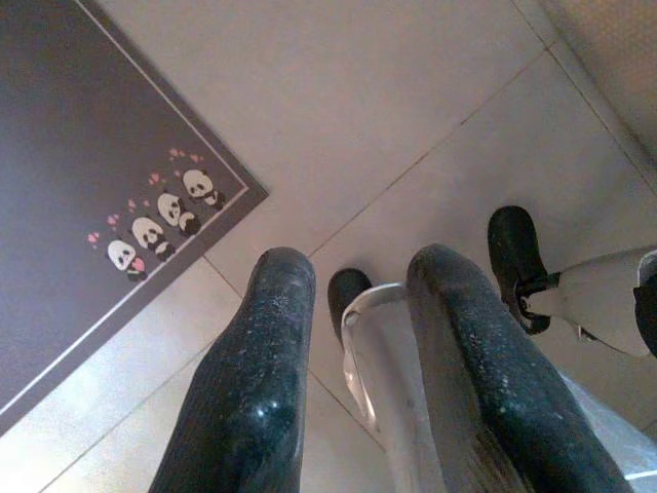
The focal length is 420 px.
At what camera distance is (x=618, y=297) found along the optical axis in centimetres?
35.9

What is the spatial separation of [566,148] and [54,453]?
2.863 feet

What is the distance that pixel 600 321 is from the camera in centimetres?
39.1

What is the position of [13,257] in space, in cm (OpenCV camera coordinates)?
(-43.5, 1.8, 55.9)

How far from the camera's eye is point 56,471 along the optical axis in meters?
0.59

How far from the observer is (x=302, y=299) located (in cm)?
7.8

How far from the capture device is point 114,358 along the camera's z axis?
0.59 m

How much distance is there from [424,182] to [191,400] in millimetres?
577

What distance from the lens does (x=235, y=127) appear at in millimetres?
576

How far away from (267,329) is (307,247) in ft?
1.76

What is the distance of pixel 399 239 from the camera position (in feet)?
2.00

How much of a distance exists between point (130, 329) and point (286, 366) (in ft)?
1.99

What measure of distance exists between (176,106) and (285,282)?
1.855 feet

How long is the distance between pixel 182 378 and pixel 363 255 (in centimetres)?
32.2

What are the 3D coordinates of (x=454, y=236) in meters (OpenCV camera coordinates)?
(0.184, -0.012, 0.615)

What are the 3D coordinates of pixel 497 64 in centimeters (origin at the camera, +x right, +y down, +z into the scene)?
(23.9, -25.9, 58.7)

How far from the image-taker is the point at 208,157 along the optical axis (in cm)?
57.7

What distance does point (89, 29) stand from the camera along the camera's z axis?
0.55 meters
